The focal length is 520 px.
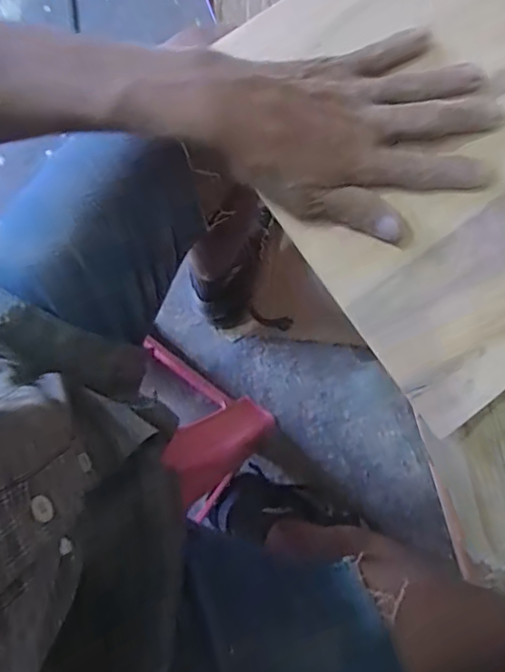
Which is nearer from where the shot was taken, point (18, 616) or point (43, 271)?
point (18, 616)

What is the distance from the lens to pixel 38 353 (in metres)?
0.407

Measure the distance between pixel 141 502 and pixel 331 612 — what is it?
157 millimetres

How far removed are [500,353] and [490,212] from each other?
3.18 inches

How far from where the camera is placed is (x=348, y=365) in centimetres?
77.1

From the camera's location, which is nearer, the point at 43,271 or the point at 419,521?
the point at 43,271

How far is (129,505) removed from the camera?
414 millimetres

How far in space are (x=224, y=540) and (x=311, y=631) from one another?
4.06 inches

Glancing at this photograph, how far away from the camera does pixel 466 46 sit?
270 mm

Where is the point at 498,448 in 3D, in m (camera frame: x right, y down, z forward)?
(0.148, 0.064, 0.297)

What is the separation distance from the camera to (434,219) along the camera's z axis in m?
0.276

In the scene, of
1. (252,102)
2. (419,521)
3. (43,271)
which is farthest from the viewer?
(419,521)

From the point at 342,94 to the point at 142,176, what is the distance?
0.568 ft

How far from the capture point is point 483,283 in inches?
10.81

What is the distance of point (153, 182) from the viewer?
38.2cm

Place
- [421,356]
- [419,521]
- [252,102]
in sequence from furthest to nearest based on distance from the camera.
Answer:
[419,521], [421,356], [252,102]

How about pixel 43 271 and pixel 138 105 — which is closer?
pixel 138 105

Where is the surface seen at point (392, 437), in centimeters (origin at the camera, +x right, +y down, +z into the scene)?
(21.5, 14.1, 76.4)

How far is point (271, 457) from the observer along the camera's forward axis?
2.619ft

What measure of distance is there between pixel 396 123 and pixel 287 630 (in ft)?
1.183

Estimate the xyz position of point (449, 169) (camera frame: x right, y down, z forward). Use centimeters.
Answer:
(11.1, -9.3, 26.1)

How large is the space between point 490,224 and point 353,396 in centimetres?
52.3

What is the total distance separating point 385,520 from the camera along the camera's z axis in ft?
2.524
